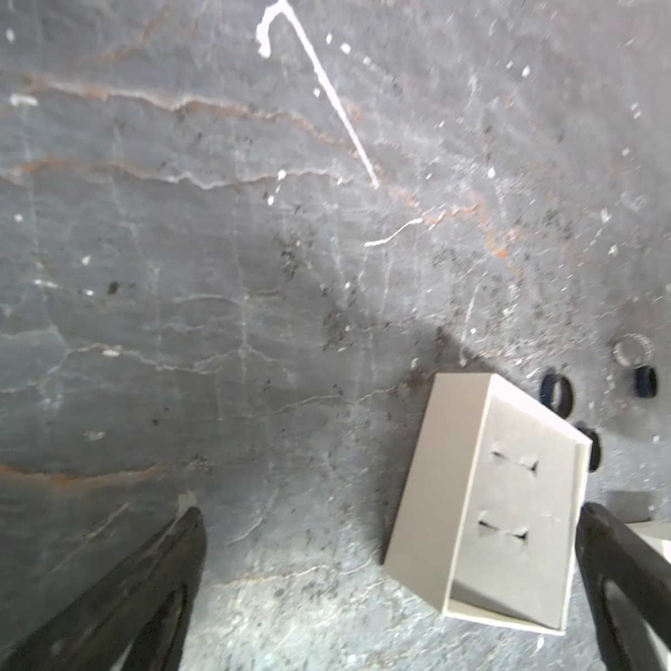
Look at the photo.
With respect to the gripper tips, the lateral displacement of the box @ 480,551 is 3.2 cm right.
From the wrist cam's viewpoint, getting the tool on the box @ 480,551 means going down.
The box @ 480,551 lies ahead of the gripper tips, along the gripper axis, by 2.4 cm.
